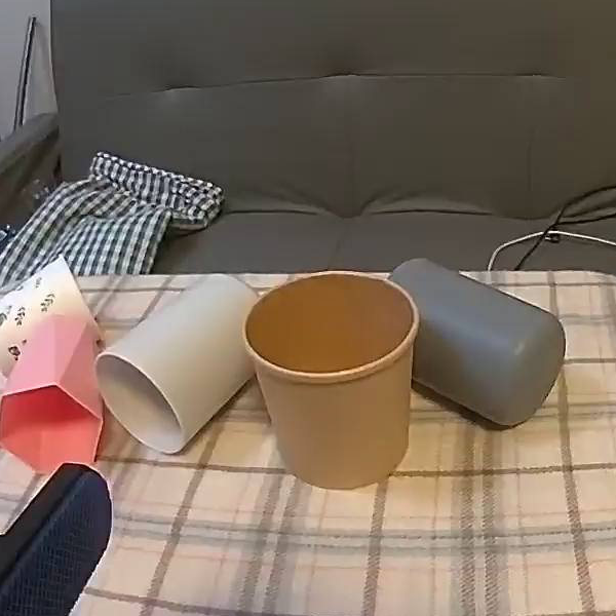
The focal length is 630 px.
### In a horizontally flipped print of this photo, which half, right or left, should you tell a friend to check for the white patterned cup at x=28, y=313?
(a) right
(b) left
a

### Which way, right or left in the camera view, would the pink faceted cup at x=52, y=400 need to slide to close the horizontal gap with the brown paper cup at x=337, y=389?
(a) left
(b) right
b

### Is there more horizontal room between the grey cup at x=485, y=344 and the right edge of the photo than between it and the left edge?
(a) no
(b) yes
a

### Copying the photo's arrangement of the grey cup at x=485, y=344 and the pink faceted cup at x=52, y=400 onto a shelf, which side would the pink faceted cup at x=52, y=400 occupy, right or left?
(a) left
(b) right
a

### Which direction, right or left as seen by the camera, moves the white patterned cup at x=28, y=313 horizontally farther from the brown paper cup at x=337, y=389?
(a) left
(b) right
a

